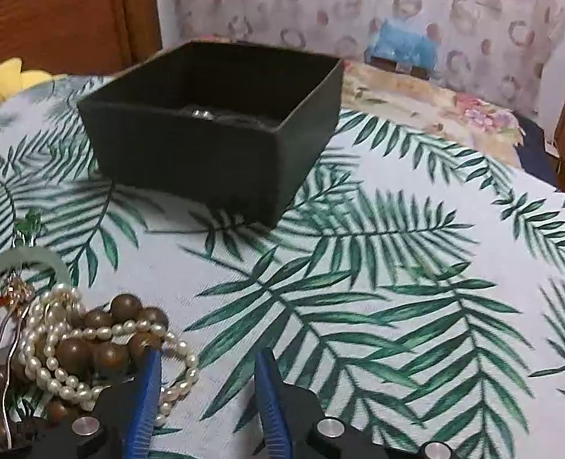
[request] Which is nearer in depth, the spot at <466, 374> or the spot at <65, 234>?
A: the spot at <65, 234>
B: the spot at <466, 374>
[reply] B
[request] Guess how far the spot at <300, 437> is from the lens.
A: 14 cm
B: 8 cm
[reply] B
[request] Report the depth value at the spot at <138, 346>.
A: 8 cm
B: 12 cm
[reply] B
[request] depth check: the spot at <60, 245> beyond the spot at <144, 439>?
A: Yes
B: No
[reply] A
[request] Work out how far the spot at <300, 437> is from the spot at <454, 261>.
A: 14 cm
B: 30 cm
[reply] A
